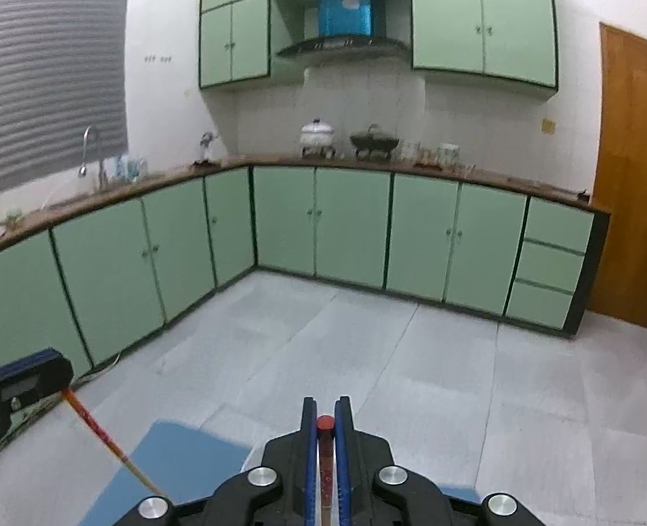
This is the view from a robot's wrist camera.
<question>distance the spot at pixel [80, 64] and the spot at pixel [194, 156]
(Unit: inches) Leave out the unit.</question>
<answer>45.5</answer>
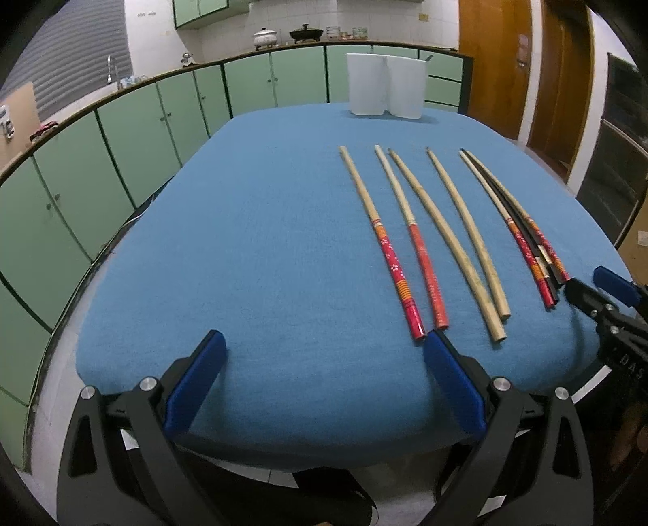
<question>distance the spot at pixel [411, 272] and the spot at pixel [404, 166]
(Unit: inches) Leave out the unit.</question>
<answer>5.3</answer>
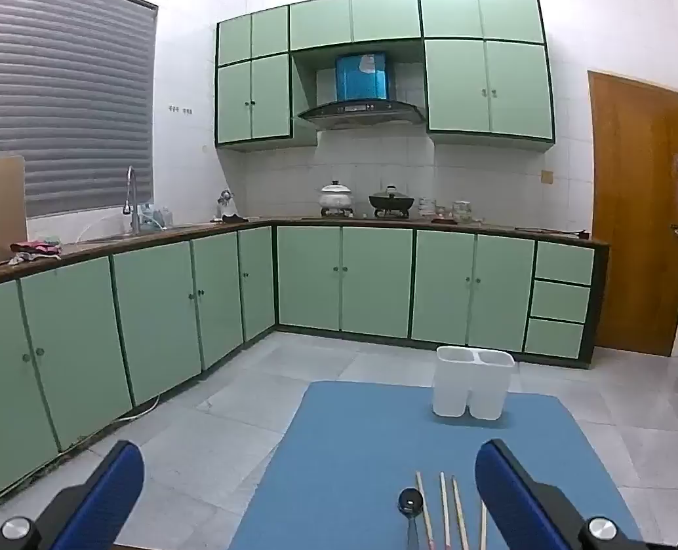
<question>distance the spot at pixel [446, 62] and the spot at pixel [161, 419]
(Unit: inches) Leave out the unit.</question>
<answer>99.5</answer>
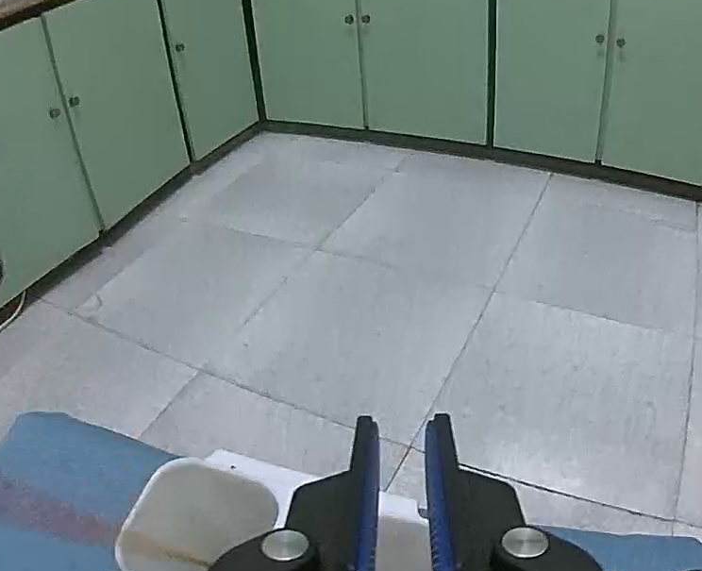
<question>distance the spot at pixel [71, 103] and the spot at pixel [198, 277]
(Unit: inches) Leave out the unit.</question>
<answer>24.4</answer>
